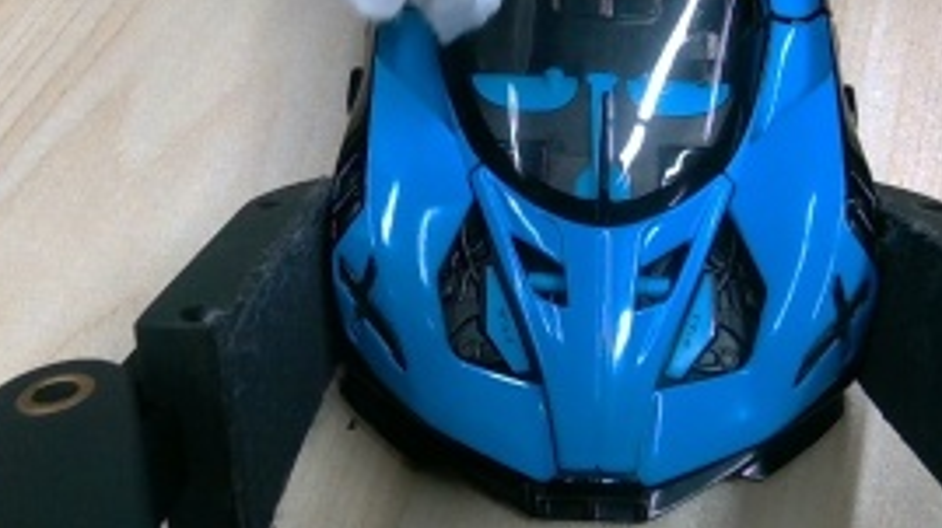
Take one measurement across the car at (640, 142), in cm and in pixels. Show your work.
Real size ~ 6.0 cm
Endpoints: (331, 201), (851, 102)
Apparent size = sqrt((851 - 331)**2 + (201 - 102)**2) = 529 px
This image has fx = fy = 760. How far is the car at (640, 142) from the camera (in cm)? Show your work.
Distance from the camera = focal length * real size / apparent size = 760 * 6.0 / 529 = 8.6 cm
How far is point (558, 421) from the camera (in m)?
0.09
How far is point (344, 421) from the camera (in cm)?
10.4
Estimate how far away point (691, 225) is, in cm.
8.0
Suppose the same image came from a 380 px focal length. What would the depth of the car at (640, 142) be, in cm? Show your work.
Distance from the camera = focal length * real size / apparent size = 380 * 6.0 / 529 = 4.3 cm
